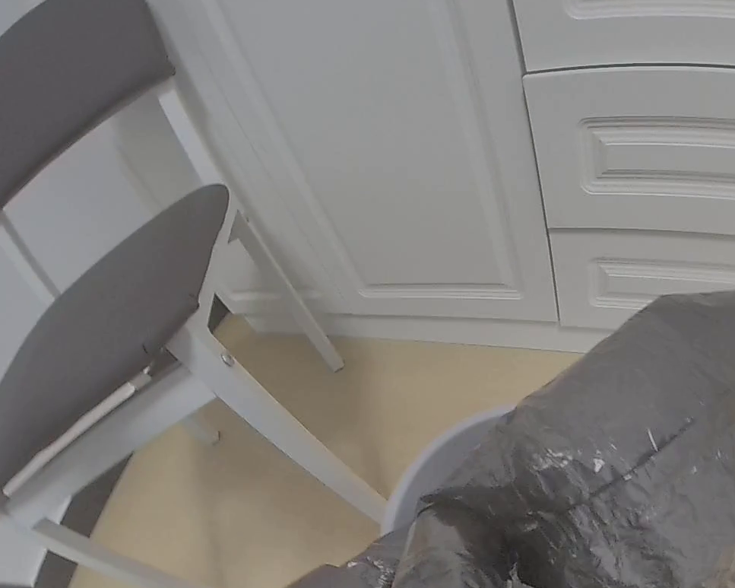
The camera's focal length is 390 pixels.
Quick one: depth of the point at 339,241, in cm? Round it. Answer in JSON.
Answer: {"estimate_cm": 67}
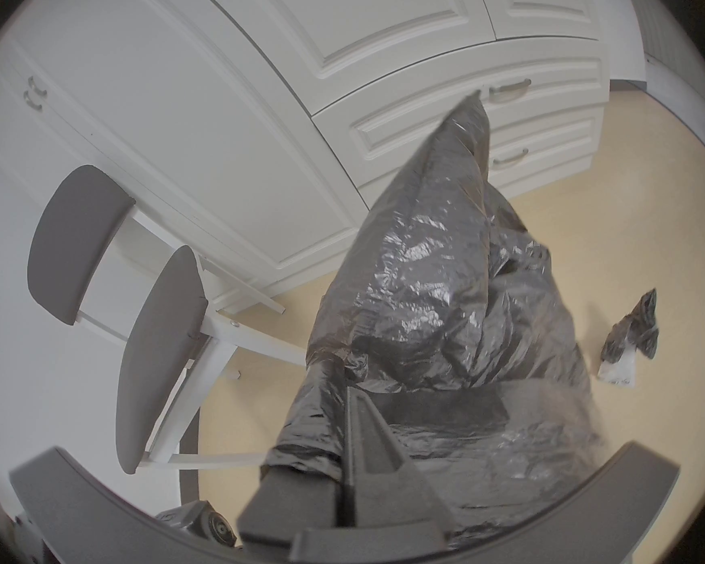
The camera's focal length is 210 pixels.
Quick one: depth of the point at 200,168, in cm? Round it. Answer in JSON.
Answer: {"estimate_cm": 35}
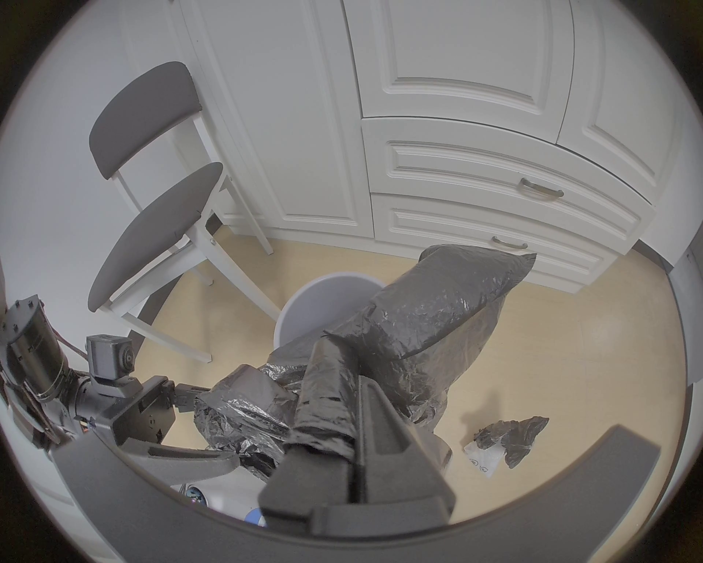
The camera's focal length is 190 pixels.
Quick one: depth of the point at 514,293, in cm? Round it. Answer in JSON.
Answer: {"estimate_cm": 51}
